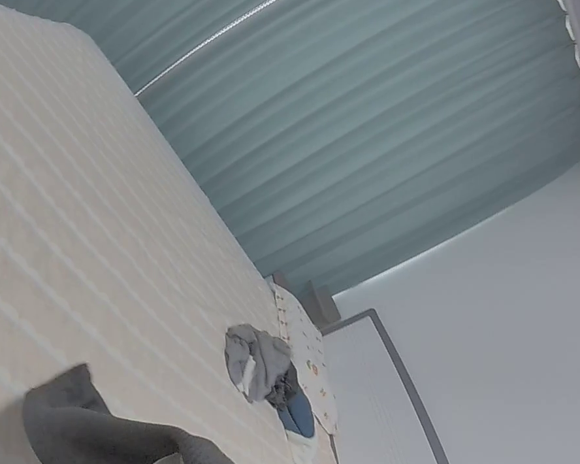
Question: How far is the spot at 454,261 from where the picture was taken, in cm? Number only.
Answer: 206.6

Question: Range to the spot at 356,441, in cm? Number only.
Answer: 133.2

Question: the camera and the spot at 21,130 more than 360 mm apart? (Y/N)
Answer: Y

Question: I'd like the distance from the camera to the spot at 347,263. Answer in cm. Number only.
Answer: 221.7

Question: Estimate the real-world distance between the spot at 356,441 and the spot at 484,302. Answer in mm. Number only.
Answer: 965

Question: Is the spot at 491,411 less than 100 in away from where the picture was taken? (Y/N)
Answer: Y

